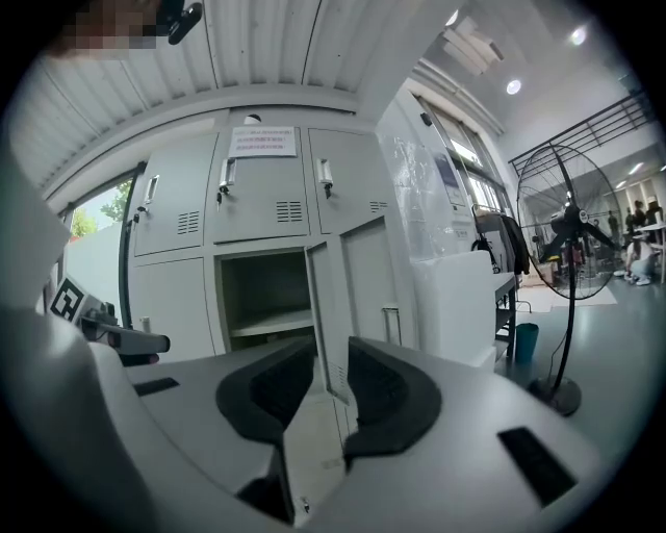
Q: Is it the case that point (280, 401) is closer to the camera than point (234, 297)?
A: yes
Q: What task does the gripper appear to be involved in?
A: Opening or closing a locker door
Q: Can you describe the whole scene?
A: A gripper with dark jaws is in front of a set of grey metal lockers, one of which is open and shows an empty-looking shelf. To the right, a black pedestal fan stands on a smooth floor, with hanging clothes and some people farther back in a large, bright room. A window on the left shows greenery outside.
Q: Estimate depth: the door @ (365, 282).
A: It's 278 millimeters away.
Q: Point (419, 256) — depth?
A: 628 millimeters or so.
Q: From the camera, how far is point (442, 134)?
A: It's roughly 2013 millimeters from the lens.
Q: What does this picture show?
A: A wide-angle view past a gripper's dark jaws shows a bank of grey metal lockers with one door standing open.
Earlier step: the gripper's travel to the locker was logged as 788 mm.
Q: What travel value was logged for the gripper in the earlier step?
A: 788 mm
